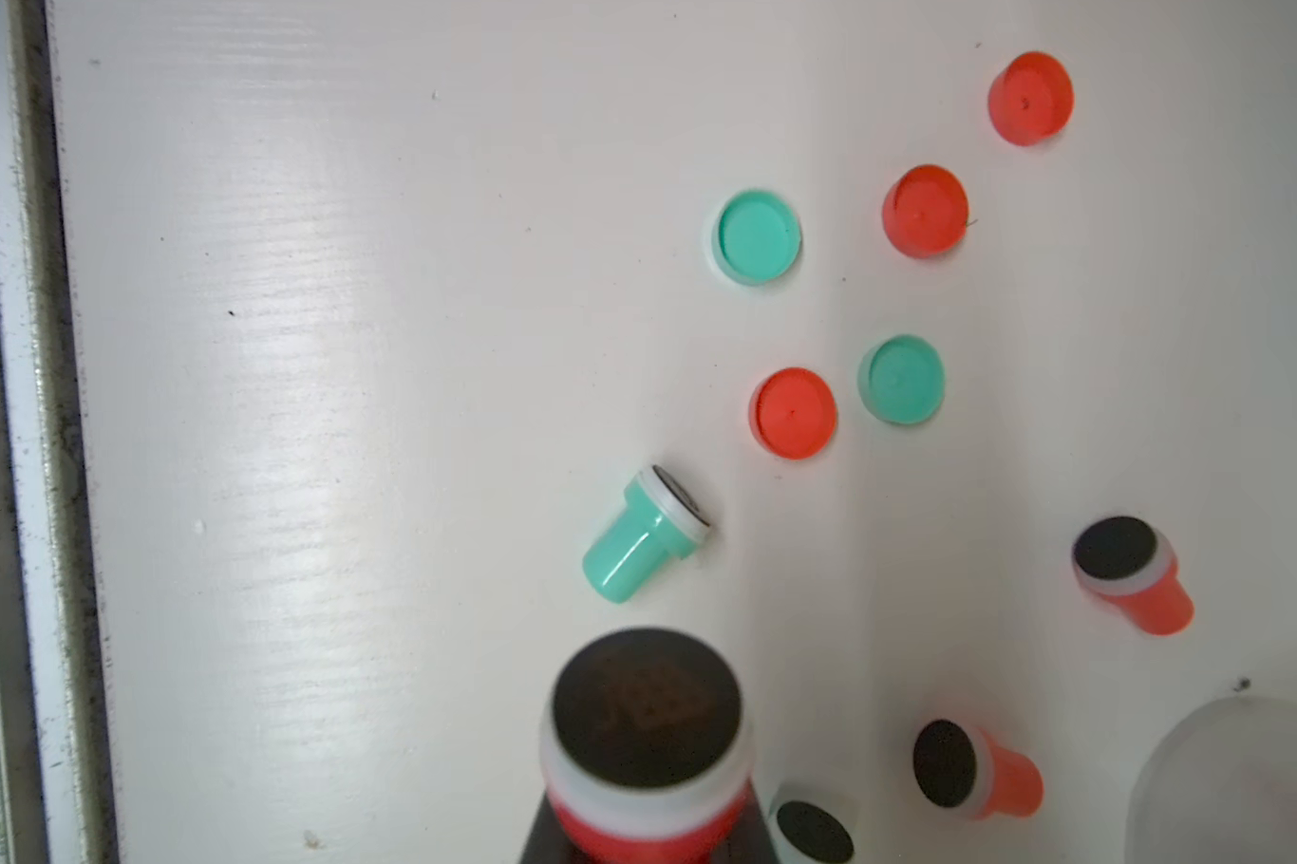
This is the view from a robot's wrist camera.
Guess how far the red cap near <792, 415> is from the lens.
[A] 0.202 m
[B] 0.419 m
[A] 0.202 m
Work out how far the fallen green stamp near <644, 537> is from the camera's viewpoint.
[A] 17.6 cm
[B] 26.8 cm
[A] 17.6 cm
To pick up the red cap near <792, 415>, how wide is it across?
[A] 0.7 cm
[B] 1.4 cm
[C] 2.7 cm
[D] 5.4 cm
[C] 2.7 cm
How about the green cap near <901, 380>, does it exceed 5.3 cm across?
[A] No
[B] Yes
[A] No
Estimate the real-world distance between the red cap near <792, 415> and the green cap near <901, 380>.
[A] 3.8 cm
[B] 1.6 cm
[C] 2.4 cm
[A] 3.8 cm
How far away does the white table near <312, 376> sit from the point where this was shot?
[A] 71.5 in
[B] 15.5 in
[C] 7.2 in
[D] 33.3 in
[C] 7.2 in
